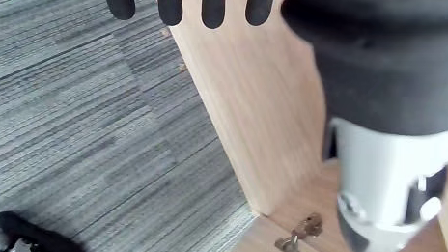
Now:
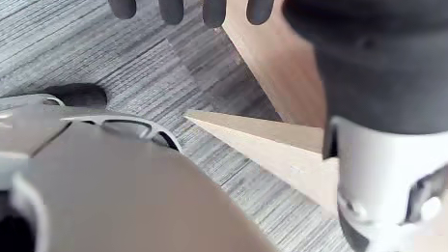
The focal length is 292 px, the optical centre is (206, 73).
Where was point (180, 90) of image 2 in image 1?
[118, 87]
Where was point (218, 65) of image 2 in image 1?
[161, 67]
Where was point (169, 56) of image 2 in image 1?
[112, 51]
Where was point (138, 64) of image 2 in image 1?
[78, 54]
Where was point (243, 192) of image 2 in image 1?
[168, 194]
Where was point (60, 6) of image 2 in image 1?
out of view
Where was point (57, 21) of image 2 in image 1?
out of view
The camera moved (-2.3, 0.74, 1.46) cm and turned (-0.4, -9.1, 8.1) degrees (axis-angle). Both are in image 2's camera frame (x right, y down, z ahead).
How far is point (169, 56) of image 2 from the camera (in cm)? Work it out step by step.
Same point in image 1: (112, 51)
Lens distortion: small
Without the rotation = (112, 51) rotated by (0.4, 9.1, -8.1) degrees = (159, 60)
Disparity in x = 159 - 169 = -10 px
Pixels from centre = 159 - 206 = -47 px
Depth = (focal length * move right - pixels from centre * move ahead) / disparity = (292 * (-2.3) - (-47) * 1.46) / (-10) = (-671.6 - (-68.62)) / (-10) = -602.98 / (-10) = 60.3 cm
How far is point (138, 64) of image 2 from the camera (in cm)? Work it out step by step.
Same point in image 1: (78, 54)
Lens distortion: small
Without the rotation = (78, 54) rotated by (0.4, 9.1, -8.1) degrees = (129, 67)
Disparity in x = 129 - 138 = -9 px, too small to triangulate
Depth by eye ~ 58.4 cm
